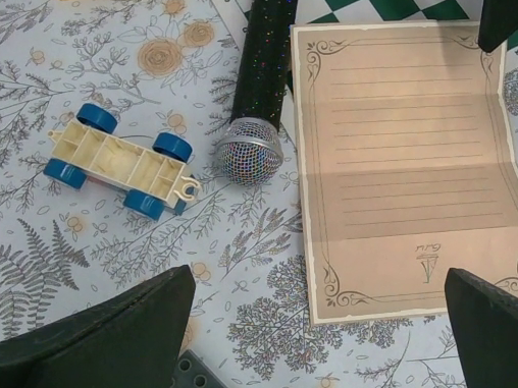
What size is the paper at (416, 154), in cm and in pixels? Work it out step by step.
Actual size ≈ 24.1 cm
Endpoints: (406, 22), (429, 312)
Apparent size = sqrt((429 - 406)^2 + (312 - 22)^2) = 291 px
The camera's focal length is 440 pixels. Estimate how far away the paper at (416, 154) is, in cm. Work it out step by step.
Distance = focal length * actual size / apparent size = 440 * 24.1 / 291 = 36.4 cm
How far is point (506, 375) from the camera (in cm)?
10.0
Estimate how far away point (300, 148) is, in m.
0.370
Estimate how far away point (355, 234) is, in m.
0.350
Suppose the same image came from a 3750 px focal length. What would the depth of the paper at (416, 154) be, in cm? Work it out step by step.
Distance = focal length * actual size / apparent size = 3750 * 24.1 / 291 = 310.6 cm
